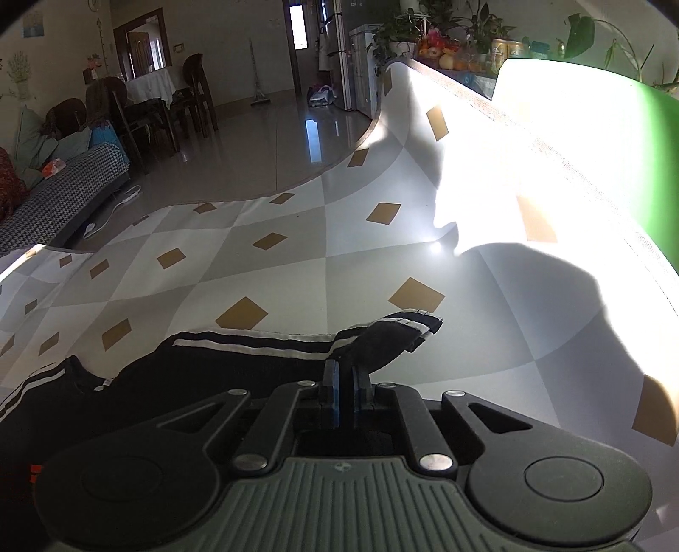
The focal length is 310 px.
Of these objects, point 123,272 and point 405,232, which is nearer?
point 405,232

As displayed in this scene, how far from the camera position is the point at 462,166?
0.323 metres

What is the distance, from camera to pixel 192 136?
2.618m

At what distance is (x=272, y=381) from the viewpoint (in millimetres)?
238

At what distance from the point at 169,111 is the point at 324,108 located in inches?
61.47

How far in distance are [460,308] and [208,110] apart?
3.275 meters

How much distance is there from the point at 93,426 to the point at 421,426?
0.292 metres

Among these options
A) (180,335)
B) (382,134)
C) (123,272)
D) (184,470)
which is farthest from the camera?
(382,134)

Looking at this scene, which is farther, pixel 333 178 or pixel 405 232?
pixel 333 178

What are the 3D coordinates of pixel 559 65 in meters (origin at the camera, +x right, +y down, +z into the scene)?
(0.187, -0.196, 0.166)

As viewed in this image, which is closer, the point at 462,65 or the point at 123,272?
the point at 123,272

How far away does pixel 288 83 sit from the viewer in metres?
3.839

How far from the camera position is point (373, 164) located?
52.5 cm

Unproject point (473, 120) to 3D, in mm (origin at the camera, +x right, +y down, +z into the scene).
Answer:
(141, -185, 280)

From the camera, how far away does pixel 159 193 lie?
1.541 metres

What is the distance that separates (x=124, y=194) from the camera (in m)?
1.583

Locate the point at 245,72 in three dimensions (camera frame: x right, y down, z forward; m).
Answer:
(-1.350, -3.140, 3.517)

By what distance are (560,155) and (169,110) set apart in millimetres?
2840

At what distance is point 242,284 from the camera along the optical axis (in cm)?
35.0

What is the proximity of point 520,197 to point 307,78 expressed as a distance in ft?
15.520

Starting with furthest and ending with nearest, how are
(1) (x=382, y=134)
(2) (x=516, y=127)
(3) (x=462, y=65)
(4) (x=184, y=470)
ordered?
1. (3) (x=462, y=65)
2. (1) (x=382, y=134)
3. (2) (x=516, y=127)
4. (4) (x=184, y=470)

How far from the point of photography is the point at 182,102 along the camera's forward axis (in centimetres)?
214.7

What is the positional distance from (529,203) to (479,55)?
1.447 metres
